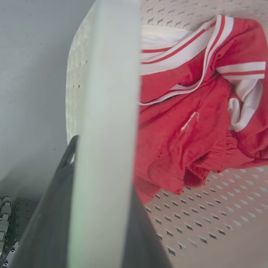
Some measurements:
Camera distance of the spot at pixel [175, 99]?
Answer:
243 mm or so.
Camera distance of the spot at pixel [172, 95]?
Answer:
240 mm or so.
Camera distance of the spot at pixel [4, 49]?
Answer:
325 mm or so.
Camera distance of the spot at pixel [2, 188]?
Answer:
399 mm or so.
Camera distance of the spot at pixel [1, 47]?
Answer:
322 mm or so.
